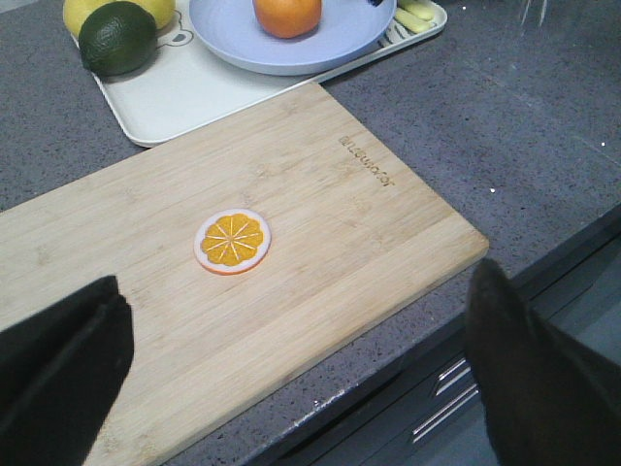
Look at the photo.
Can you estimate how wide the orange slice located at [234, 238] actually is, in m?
0.056 m
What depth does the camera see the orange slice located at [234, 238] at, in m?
0.356 m
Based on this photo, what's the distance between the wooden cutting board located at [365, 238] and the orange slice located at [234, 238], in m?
0.098 m
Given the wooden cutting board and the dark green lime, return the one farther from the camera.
The dark green lime
